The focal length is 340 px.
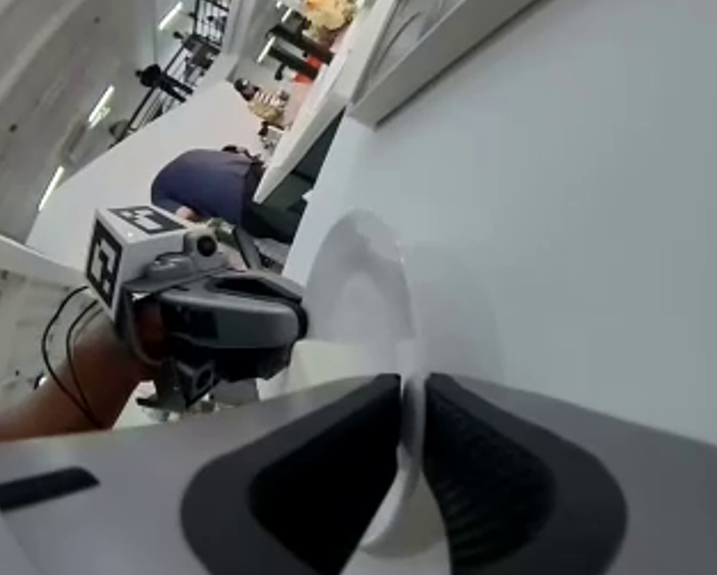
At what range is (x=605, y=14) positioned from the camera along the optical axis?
8.5cm

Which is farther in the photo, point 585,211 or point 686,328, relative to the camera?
point 585,211

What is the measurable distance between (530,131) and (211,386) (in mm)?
278

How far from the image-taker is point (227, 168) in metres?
1.853

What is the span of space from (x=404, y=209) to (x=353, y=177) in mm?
129

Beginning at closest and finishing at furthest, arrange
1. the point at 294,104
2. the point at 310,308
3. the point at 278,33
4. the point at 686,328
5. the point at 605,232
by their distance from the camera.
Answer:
the point at 686,328
the point at 605,232
the point at 310,308
the point at 278,33
the point at 294,104

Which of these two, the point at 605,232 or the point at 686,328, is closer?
the point at 686,328

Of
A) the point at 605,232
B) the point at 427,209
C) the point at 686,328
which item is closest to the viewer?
the point at 686,328

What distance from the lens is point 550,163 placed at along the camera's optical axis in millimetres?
104

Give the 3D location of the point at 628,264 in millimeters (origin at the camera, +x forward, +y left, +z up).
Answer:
(73, -69, 3)

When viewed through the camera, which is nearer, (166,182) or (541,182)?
(541,182)

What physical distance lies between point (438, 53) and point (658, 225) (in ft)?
0.594

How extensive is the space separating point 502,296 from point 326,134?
598 millimetres

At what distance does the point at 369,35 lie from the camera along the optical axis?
1.723 feet

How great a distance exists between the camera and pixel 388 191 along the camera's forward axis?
0.231 metres

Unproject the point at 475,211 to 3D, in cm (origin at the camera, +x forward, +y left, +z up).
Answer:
(13.7, -4.9, 3.1)

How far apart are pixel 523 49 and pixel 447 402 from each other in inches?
6.25

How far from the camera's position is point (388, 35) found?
0.318 m

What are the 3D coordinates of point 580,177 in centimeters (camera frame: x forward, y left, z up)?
(9.1, -7.0, 3.2)

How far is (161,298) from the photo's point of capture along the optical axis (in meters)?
0.225

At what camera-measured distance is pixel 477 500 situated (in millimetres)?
85

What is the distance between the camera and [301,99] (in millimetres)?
1048
